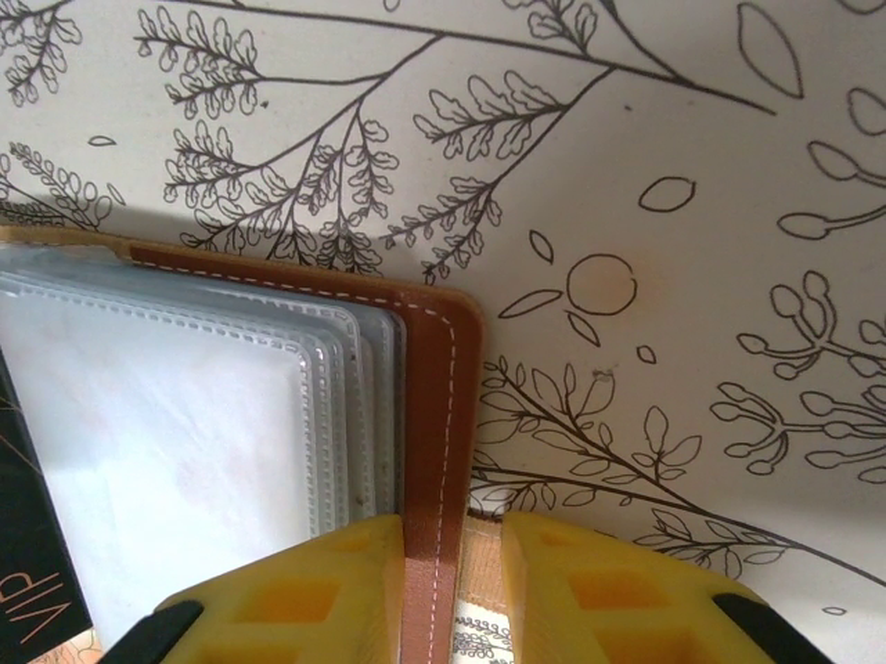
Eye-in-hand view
### In the gripper frame, what is the left/right and up/down move toward the dark card at pixel (28, 554)? Answer in a sentence.
That's 0.086 meters left and 0.015 meters down.

### The dark card at pixel (28, 554): how far in front of the fingers, along the direction the hand points? Tell me briefly.
Something like 0.010 meters.

